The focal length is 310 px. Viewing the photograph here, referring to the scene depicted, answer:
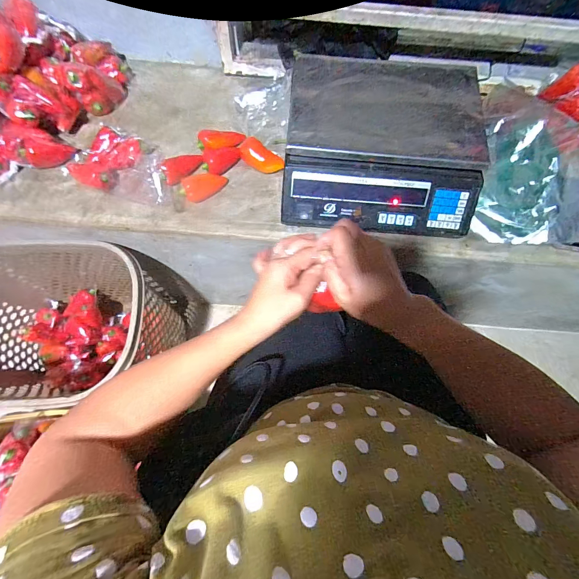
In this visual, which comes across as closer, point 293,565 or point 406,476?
point 293,565

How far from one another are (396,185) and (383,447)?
438mm

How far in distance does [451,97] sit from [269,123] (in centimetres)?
34.8

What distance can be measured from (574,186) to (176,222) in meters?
0.691

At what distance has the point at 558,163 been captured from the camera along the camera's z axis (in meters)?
0.525

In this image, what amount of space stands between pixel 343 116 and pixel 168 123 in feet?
1.290

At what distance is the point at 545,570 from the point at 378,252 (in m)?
0.232

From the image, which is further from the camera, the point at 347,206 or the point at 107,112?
the point at 107,112

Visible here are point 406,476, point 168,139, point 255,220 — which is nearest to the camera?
point 406,476

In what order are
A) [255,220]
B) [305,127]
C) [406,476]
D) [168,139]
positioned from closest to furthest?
[406,476] < [305,127] < [255,220] < [168,139]

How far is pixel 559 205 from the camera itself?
0.523 m

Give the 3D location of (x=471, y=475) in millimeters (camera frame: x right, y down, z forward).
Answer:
(111, 114, 187)

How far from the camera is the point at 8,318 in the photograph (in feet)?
2.552

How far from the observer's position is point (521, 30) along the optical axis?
558 millimetres

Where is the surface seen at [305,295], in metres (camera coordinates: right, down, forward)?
(0.016, 0.006, 0.319)

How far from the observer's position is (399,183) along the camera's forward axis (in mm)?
524

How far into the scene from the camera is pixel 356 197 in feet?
1.746

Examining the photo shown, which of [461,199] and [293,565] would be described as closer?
[293,565]

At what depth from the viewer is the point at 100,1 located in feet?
2.071

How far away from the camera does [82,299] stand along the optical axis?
827 mm

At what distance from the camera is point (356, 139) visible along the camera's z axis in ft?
1.661

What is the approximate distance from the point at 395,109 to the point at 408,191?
0.136 meters

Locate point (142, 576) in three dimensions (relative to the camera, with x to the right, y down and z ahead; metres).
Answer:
(-0.070, 0.137, 0.146)
